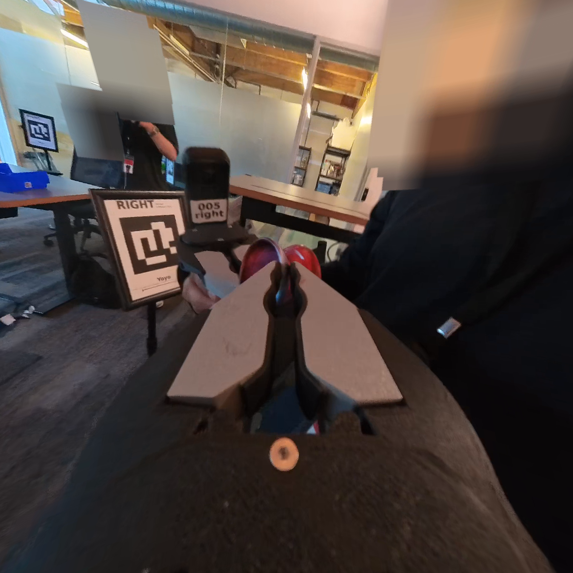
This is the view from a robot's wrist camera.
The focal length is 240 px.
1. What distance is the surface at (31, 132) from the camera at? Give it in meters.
2.335 meters
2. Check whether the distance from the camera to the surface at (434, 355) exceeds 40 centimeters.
no
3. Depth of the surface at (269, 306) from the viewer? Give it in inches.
4.1 inches
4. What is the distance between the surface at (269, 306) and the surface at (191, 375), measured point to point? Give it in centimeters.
4.3 centimeters
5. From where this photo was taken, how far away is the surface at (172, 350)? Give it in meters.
0.078 meters
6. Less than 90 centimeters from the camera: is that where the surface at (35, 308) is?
no
